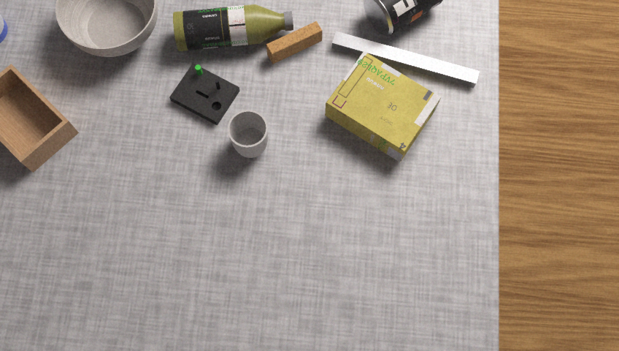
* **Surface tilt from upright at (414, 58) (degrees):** 90
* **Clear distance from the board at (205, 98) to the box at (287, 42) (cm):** 6.9
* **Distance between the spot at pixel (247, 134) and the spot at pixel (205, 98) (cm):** 8.7
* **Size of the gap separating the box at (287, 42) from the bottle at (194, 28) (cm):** 0.5
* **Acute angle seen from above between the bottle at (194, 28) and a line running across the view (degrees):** 6
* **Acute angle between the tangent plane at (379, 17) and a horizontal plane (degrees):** 90
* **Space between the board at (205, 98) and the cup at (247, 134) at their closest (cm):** 3.3
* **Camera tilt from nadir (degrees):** 18
